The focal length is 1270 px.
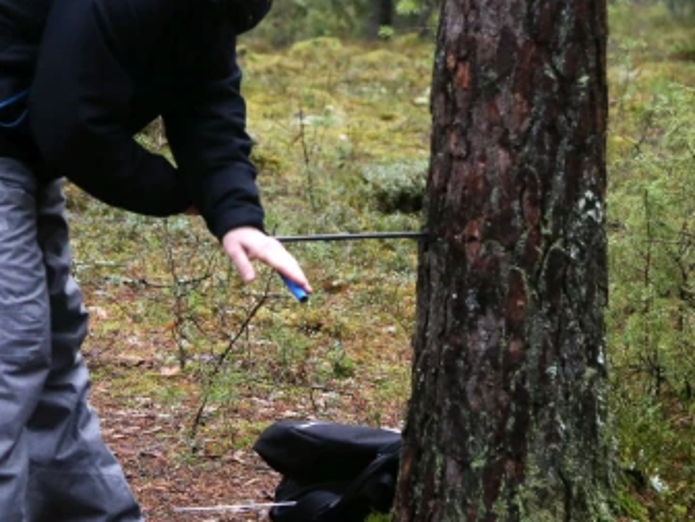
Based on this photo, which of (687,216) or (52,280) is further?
(687,216)

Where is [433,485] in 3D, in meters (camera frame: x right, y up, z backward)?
(0.21, -0.56, -3.16)

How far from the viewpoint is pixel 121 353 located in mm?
6140

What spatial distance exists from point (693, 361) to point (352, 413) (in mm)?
1469

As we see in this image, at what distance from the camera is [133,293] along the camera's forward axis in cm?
710

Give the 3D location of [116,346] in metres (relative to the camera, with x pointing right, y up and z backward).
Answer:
(-1.13, -0.42, -6.23)

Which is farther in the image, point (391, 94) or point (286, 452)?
point (391, 94)

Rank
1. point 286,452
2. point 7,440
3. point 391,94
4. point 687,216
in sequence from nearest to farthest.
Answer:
point 7,440
point 286,452
point 687,216
point 391,94

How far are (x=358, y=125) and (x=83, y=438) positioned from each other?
9.28 m

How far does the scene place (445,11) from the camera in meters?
3.05

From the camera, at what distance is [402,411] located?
17.4ft

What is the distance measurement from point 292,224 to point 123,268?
1.22 meters

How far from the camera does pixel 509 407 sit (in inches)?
120

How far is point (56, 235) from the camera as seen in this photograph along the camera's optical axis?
10.7 ft

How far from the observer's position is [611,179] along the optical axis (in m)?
5.34

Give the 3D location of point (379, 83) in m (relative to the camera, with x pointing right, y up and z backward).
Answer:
(0.39, 2.17, -15.48)

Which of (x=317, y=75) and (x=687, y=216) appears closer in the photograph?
(x=687, y=216)

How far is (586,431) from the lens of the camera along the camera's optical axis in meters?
3.14

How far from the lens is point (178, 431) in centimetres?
510

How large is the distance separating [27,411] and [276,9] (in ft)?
70.1

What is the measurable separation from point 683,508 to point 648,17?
2210 cm

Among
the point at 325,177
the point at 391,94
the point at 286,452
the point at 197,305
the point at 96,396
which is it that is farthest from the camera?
the point at 391,94

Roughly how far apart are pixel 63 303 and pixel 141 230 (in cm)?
501
